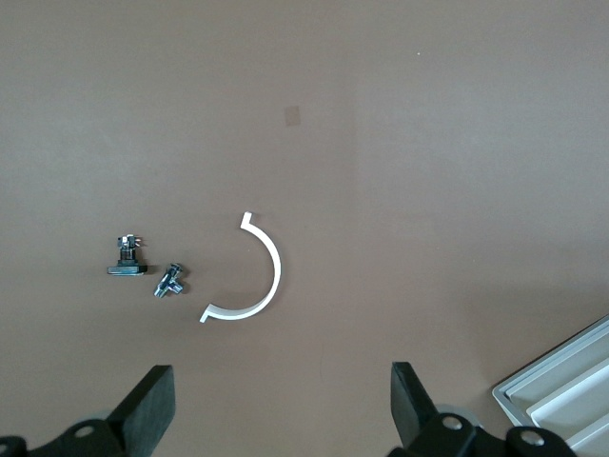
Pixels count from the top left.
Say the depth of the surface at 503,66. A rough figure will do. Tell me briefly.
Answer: Roughly 56 cm from the viewpoint.
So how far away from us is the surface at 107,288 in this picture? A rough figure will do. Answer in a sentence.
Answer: It's 62 cm away.
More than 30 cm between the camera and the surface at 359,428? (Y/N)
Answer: Y
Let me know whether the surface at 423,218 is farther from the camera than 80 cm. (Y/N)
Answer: N
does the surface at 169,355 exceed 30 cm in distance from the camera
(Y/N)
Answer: Y
